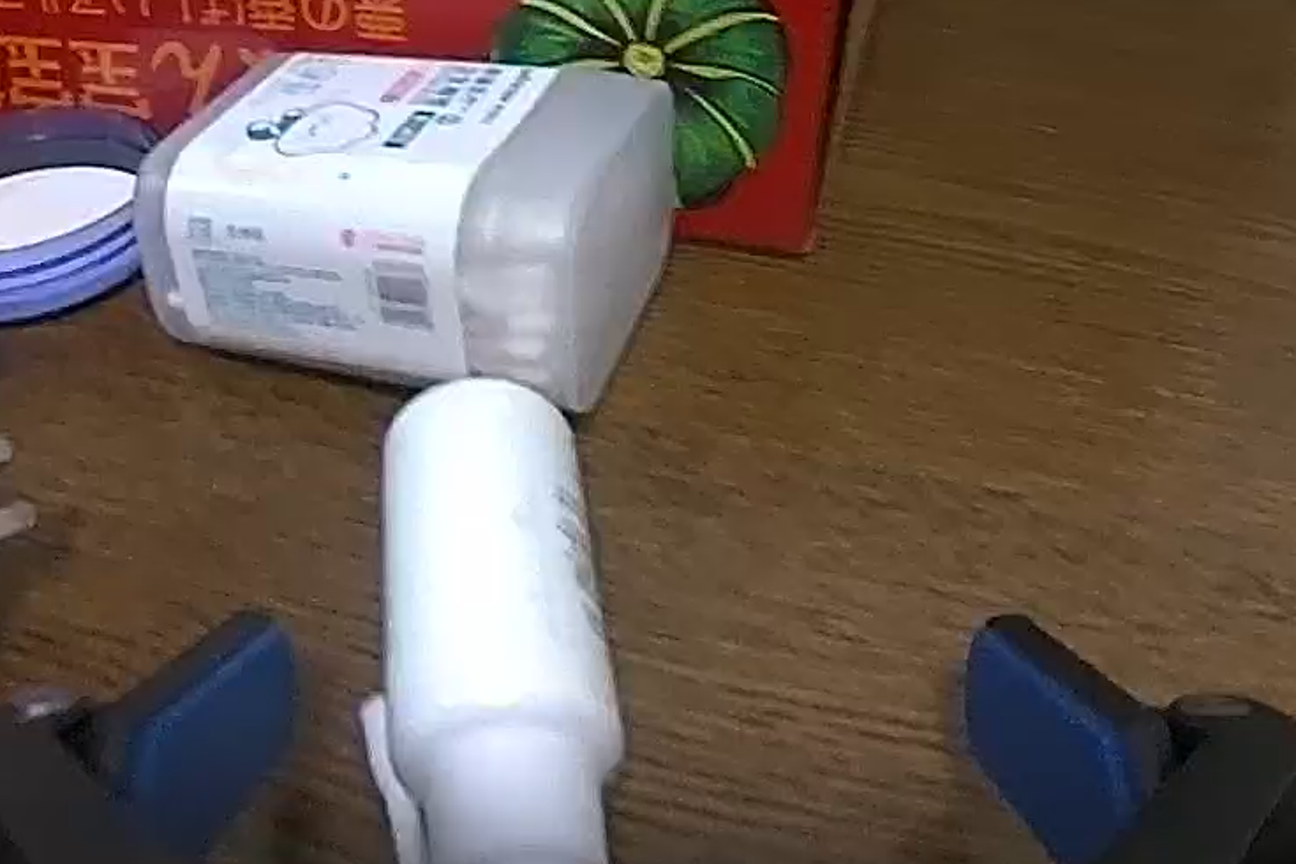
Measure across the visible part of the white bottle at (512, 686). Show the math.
True span ~ 2.7 cm
Edges: (387, 692), (613, 683)
Span in the image = sqrt((613 - 387)**2 + (692 - 683)**2) = 226 px
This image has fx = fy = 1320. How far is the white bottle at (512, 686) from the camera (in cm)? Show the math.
Depth = focal length * true span / span in the image = 1320 * 2.7 / 226 = 15.8 cm
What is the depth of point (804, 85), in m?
0.247
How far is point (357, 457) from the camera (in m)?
0.216
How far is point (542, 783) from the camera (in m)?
0.137
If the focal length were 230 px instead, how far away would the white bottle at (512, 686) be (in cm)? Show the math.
Depth = focal length * true span / span in the image = 230 * 2.7 / 226 = 2.7 cm
